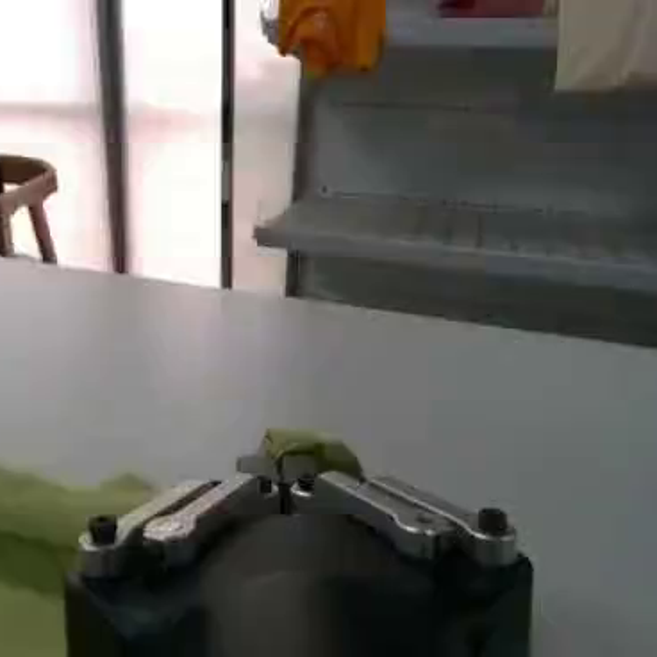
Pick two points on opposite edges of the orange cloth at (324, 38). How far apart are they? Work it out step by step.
Physical size ≈ 17.7 cm
Endpoints: (279, 38), (382, 38)
Apparent size = 382 - 279 = 103 px
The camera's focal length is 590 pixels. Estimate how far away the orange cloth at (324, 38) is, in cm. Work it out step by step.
Depth = focal length · physical size / apparent size = 590 · 17.7 / 103 = 101.4 cm
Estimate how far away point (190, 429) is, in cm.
36.6
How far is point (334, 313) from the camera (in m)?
0.558
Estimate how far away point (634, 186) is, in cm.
123.7
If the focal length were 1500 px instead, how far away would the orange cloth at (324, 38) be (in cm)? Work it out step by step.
Depth = focal length · physical size / apparent size = 1500 · 17.7 / 103 = 257.8 cm
